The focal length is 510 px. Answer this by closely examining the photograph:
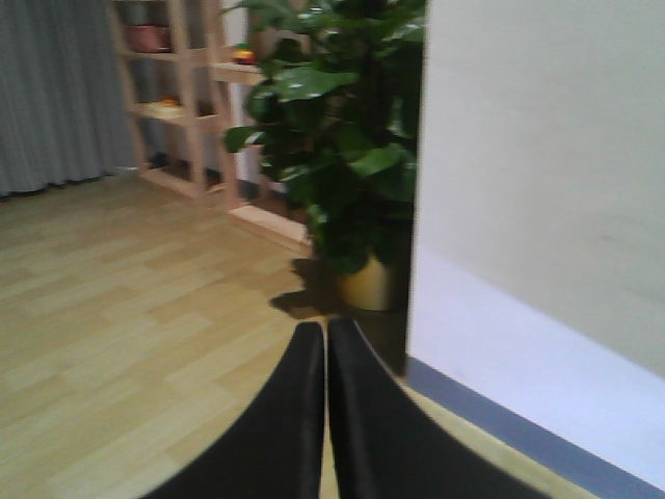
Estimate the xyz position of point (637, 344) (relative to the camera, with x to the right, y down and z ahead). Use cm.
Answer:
(62.0, 23.1, 102.4)

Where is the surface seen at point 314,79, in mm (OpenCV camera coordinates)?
(-21, -412, 1439)

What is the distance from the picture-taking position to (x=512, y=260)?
117.0 centimetres

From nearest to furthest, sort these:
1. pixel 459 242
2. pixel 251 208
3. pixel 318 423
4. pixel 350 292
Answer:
1. pixel 318 423
2. pixel 459 242
3. pixel 350 292
4. pixel 251 208

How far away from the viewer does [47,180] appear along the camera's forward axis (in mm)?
3165

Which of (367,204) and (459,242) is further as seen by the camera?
(367,204)

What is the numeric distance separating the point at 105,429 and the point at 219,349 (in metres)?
0.428

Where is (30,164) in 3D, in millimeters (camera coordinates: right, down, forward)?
(-1711, -369, 3053)

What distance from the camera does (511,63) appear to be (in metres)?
1.042

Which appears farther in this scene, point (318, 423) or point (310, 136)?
point (310, 136)

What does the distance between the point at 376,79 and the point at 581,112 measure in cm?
72.4

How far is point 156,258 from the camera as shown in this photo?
7.696 ft

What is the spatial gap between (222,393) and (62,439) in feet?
1.396

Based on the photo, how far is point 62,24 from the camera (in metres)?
3.006

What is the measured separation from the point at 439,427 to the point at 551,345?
4.027ft

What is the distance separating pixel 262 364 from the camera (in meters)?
1.654

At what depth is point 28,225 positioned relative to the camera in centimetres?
268.4

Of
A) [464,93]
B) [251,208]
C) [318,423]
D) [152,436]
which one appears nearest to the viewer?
[318,423]

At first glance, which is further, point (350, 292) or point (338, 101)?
point (350, 292)

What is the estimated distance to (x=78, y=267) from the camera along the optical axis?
88.89 inches

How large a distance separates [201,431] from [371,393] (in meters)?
1.446

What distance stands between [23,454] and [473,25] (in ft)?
4.853

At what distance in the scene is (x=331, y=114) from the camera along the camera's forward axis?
1.614 meters
